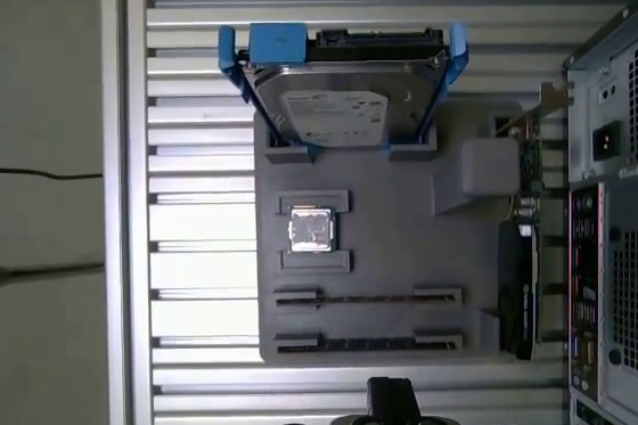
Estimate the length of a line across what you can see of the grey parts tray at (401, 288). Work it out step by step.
Physical size ≈ 16.7 cm
Edge pixels: (379, 151), (386, 359)
Size in pixels = √((386 − 379)² + (359 − 151)²) = 208 px
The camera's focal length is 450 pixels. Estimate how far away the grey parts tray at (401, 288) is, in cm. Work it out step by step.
Depth = focal length × physical size ÷ size in pixels = 450 × 16.7 ÷ 208 = 36.1 cm
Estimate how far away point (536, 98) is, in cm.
36.7
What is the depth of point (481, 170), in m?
0.22
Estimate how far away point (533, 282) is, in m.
0.29
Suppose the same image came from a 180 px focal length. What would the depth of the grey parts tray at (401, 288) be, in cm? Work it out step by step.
Depth = focal length × physical size ÷ size in pixels = 180 × 16.7 ÷ 208 = 14.5 cm
